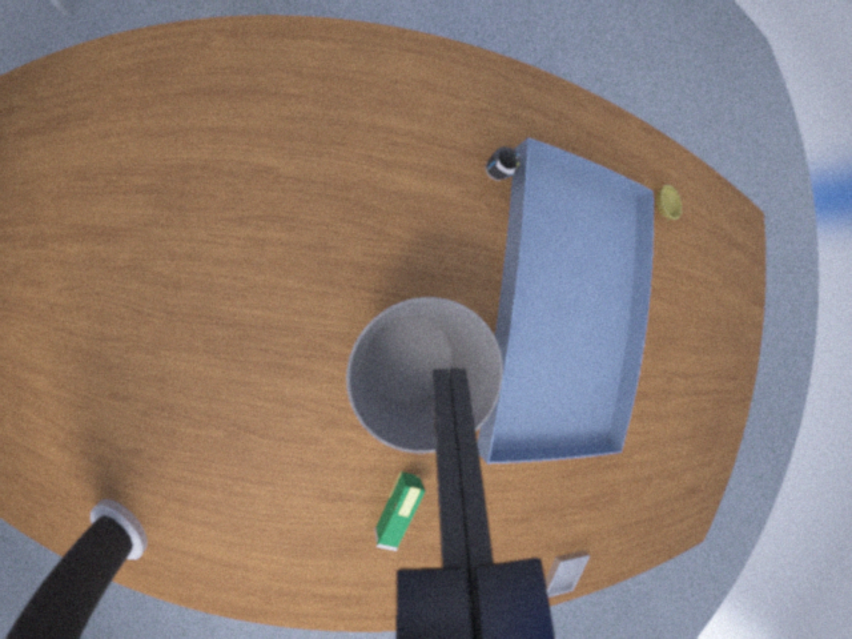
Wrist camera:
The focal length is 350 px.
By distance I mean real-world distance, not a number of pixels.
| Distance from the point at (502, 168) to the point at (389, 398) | 263 millimeters |
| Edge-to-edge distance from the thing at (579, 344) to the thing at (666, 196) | 38 millimeters |
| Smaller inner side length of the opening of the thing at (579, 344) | 198 millimeters |
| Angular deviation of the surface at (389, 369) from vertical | 90 degrees |
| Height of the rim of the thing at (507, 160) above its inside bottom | 27 millimeters |
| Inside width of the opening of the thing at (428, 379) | 120 millimeters |
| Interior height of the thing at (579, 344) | 32 millimeters |
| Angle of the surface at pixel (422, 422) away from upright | 11 degrees |
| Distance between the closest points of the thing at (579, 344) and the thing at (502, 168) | 5 millimeters |
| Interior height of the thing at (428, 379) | 84 millimeters |
